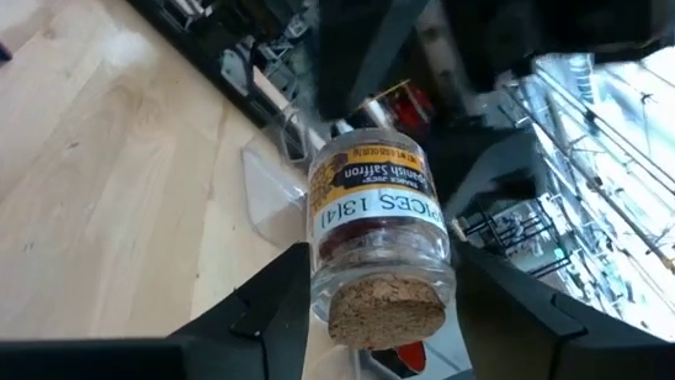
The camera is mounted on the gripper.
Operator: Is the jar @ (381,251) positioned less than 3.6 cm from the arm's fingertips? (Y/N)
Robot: Y
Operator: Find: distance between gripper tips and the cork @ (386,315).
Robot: Close to 0.019 m.
